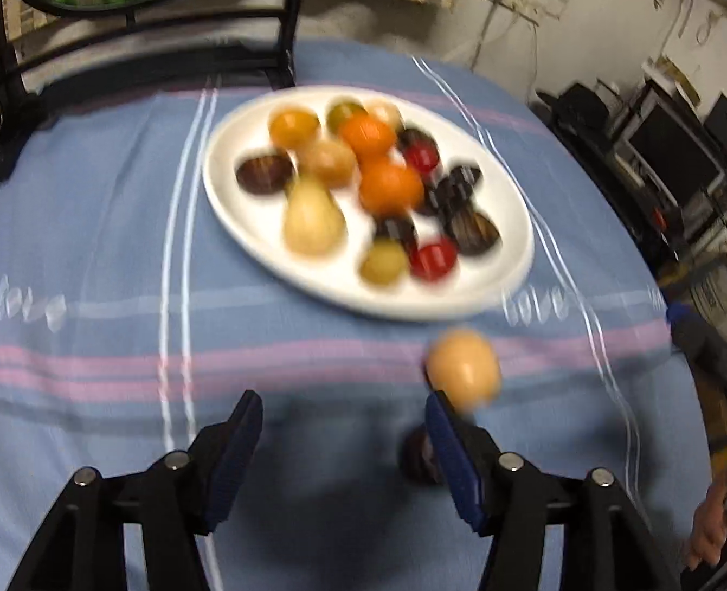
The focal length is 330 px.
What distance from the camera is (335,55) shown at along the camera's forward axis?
39.5cm

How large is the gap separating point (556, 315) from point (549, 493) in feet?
0.692

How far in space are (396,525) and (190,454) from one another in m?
0.120

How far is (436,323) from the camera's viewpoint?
0.210m

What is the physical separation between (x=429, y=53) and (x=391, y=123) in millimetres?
881

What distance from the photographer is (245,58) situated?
279 millimetres

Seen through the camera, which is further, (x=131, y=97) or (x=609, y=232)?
(x=609, y=232)

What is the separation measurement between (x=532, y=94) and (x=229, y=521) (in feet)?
4.849

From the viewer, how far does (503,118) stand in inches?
15.56

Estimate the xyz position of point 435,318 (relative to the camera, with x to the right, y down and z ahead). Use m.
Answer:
(0.046, 0.014, 0.210)

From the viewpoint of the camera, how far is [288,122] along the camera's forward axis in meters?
0.233

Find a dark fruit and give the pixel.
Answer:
[416,457]

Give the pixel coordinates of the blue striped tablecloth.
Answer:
(72,291)

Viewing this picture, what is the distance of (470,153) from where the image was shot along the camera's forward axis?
29.3 centimetres

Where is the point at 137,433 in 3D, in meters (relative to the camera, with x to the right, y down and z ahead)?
(-0.114, 0.069, 0.130)

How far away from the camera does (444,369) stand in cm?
17.4

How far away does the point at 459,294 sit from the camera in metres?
0.210

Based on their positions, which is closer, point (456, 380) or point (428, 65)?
point (456, 380)

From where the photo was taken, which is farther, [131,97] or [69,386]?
[131,97]

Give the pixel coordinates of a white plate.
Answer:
(245,221)

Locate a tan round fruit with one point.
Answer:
[463, 370]
